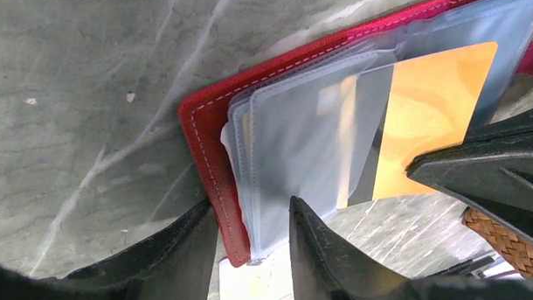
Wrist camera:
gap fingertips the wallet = 113 millimetres.
